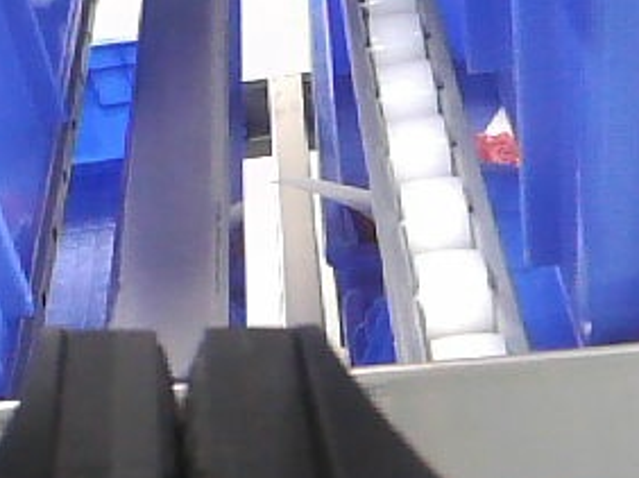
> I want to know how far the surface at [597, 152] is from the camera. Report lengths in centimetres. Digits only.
28.4
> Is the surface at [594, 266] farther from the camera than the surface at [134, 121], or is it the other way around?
surface at [134, 121]
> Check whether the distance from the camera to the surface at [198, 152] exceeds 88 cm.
Nope
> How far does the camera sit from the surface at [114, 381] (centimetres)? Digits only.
10.3
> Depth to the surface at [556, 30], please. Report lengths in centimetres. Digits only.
27.5
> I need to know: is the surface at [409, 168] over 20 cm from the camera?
Yep
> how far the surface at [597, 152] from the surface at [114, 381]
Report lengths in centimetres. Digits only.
20.3
